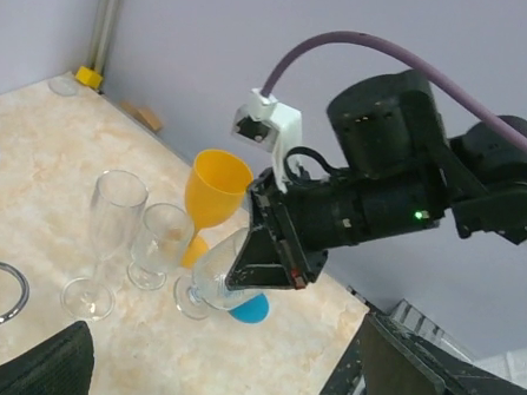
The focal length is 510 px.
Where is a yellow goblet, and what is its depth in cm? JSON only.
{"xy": [219, 179], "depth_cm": 71.3}
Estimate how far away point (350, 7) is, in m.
0.712
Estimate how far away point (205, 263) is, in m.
0.534
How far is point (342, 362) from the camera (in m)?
0.774
